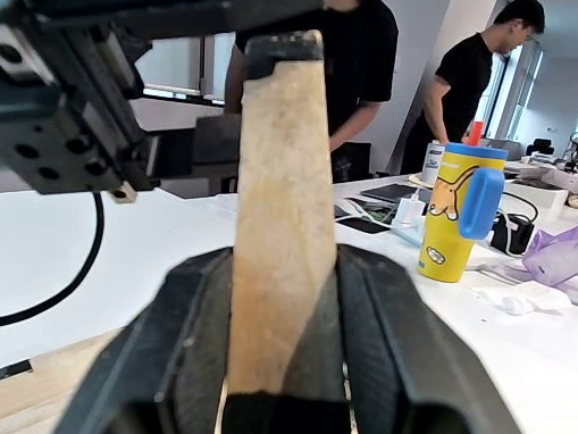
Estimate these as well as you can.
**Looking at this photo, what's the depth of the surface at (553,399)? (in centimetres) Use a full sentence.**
From the lens, the surface at (553,399) is about 31.0cm away.

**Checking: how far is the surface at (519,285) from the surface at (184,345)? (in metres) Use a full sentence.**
The actual distance between the surface at (519,285) and the surface at (184,345) is close to 0.616m.

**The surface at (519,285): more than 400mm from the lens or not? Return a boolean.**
true

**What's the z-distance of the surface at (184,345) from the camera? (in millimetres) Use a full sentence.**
From where the picture was taken, the surface at (184,345) is about 57mm away.

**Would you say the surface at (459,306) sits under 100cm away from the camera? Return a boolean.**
true

